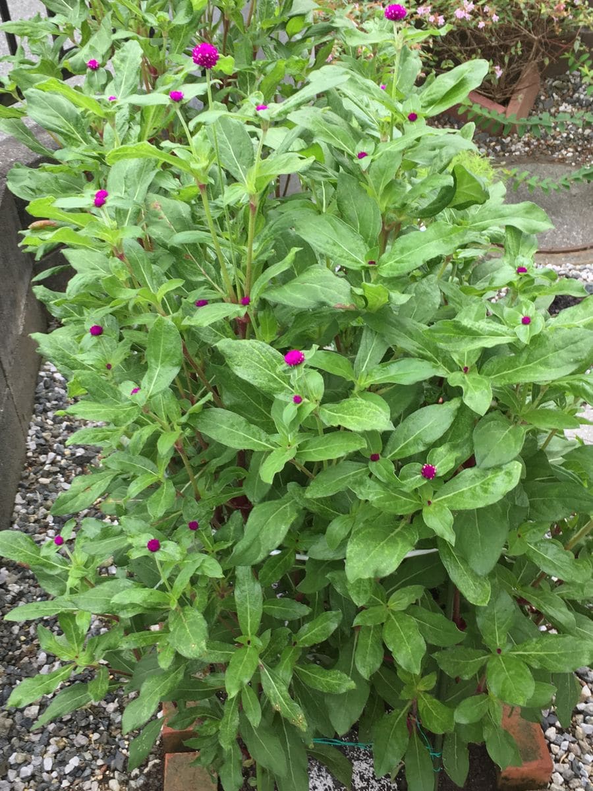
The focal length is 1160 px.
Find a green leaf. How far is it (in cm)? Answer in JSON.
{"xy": [478, 486], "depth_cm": 112.6}
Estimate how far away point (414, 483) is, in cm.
113.0
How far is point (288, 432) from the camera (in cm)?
114.1
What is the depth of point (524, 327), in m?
1.126
